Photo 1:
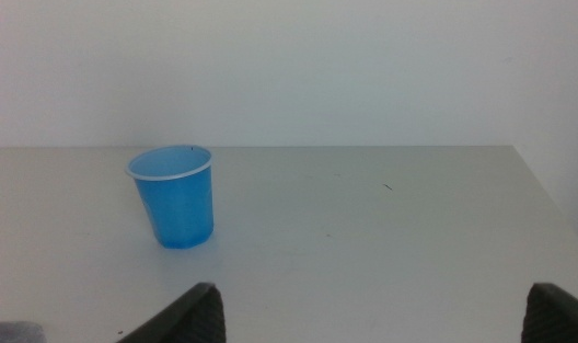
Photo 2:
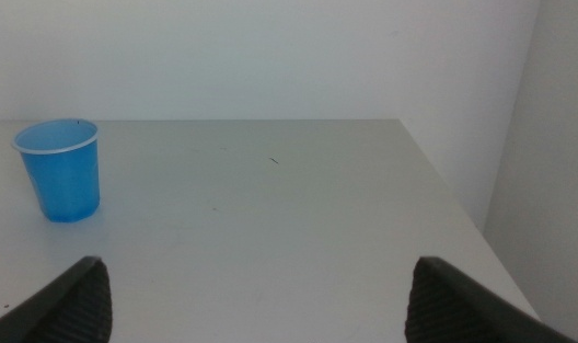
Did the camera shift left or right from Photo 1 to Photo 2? Right
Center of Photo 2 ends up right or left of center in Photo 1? Right
